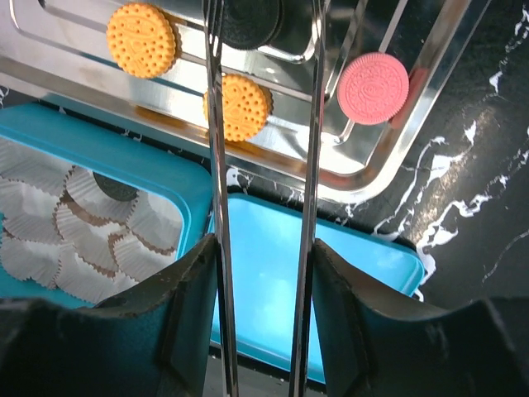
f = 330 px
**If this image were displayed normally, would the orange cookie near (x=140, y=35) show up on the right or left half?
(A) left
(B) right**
A

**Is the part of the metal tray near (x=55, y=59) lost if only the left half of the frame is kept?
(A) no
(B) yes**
A

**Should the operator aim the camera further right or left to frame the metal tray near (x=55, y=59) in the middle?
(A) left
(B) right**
A

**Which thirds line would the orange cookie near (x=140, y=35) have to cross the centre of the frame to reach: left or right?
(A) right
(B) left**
A

